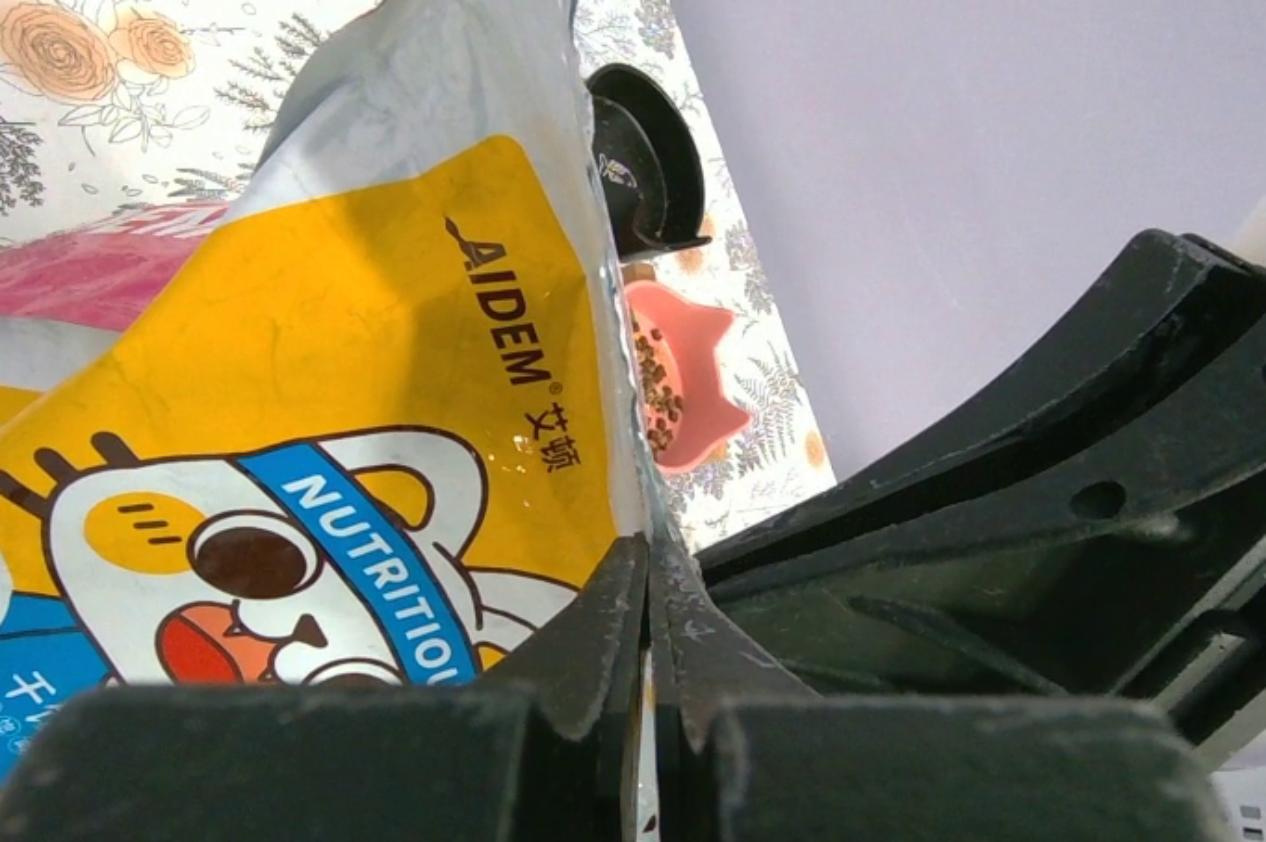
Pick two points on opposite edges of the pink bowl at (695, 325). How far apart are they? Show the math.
Real span ~ 11.1 cm
Edge pixels: (678, 295), (707, 455)
Span in pixels = sqrt((707 - 678)**2 + (455 - 295)**2) = 163 px
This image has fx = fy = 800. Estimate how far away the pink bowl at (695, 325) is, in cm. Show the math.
Depth = focal length * real span / span in pixels = 800 * 11.1 / 163 = 54.5 cm
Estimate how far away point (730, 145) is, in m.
0.746
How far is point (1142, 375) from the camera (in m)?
0.150
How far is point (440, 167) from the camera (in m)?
0.138
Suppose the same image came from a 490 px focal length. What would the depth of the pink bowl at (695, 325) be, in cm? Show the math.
Depth = focal length * real span / span in pixels = 490 * 11.1 / 163 = 33.4 cm
